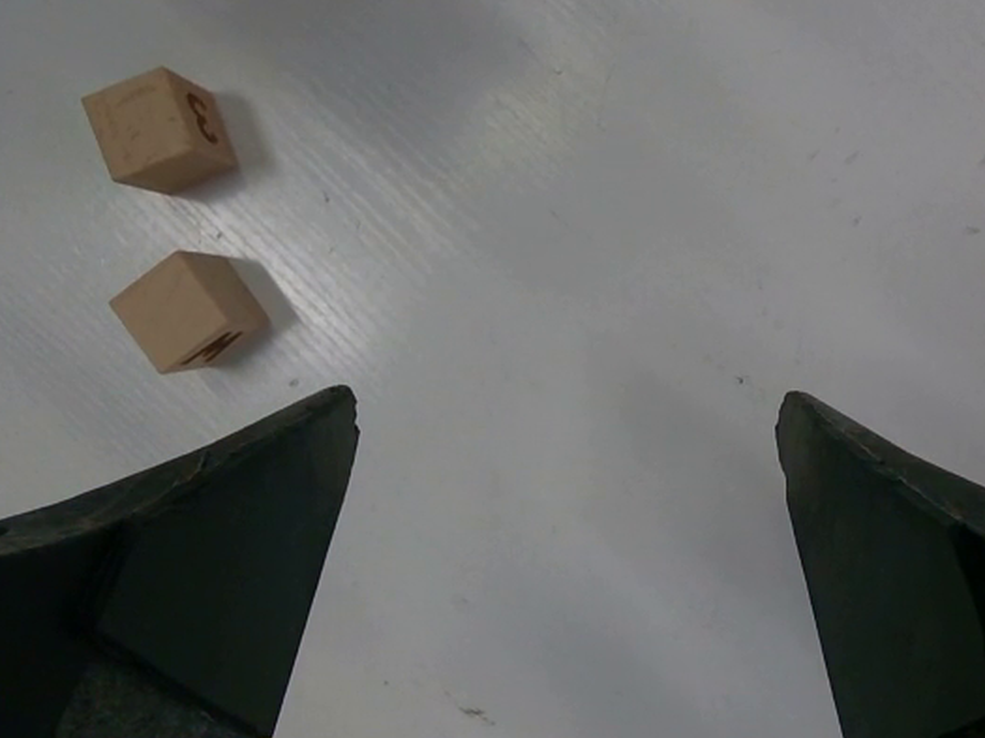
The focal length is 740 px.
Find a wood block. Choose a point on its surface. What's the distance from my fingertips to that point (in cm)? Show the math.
Where the fingertips would meet: at (564, 407), depth ≈ 14.9 cm
Wood block: at (190, 310), depth ≈ 23.8 cm
Ahead = object depth − fingertip depth = 23.8 − 14.9 = 8.9 cm
Right of the fingertips ≈ -12.5 cm
Down from the fingertips ≈ -2.0 cm
Distance = √(ahead² + right² + down²) = √(8.9² + (-12.5)² + (-2.0)²) = 15.5 cm
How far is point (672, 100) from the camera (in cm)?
26.5
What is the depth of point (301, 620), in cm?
12.3
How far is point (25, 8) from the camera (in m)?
0.266
